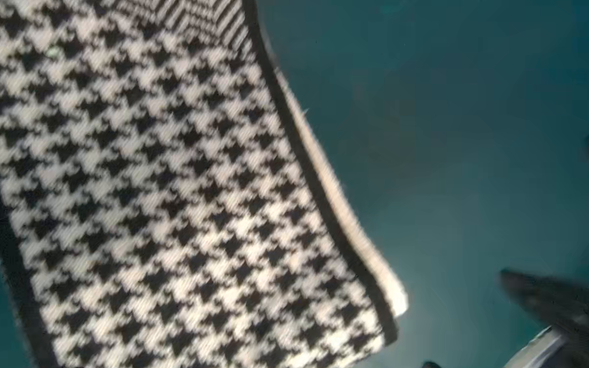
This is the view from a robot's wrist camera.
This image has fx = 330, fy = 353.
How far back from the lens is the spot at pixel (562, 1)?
16.4 in, roughly.
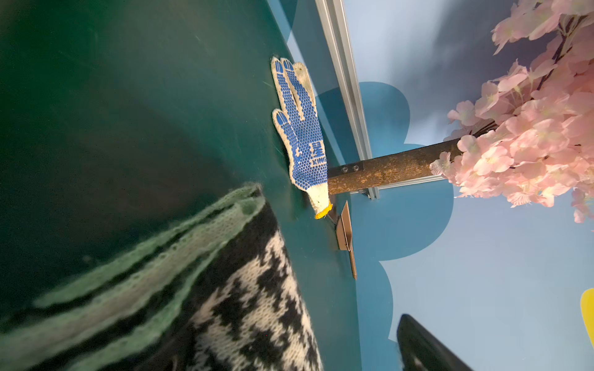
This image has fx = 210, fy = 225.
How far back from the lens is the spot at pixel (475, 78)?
15.2 in, roughly.
